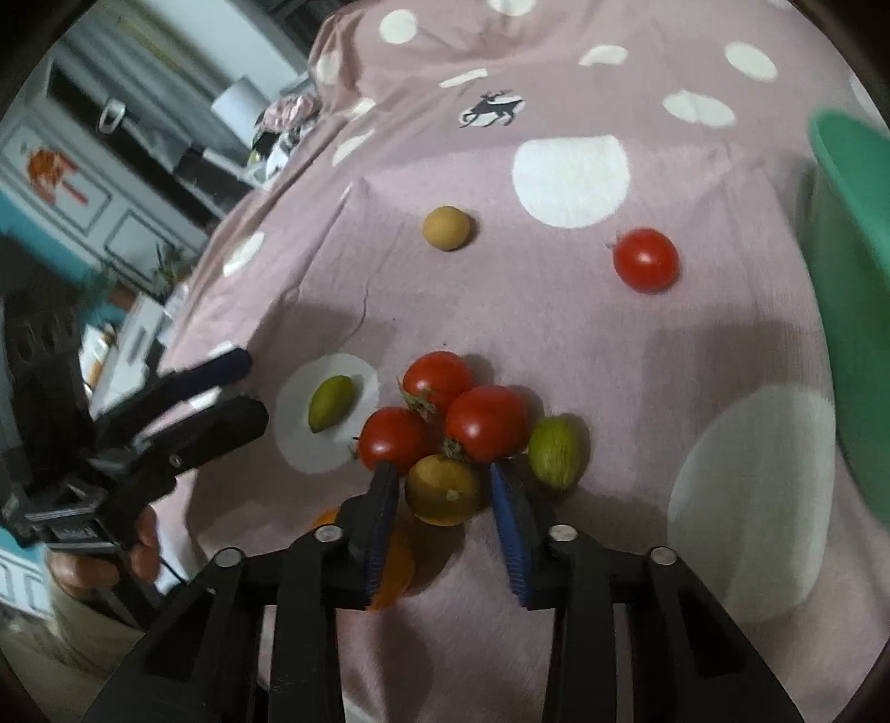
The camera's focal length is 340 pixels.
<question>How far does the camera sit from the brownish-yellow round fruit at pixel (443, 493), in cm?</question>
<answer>11 cm</answer>
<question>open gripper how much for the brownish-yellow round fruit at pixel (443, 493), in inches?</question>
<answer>1 in</answer>
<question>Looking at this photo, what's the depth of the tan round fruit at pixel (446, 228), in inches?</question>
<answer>7 in</answer>
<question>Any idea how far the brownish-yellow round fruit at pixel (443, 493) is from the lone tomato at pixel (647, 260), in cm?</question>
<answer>12 cm</answer>
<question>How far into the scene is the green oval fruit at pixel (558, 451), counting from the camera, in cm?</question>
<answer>11 cm</answer>
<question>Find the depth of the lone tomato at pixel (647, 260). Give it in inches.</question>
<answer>5 in</answer>
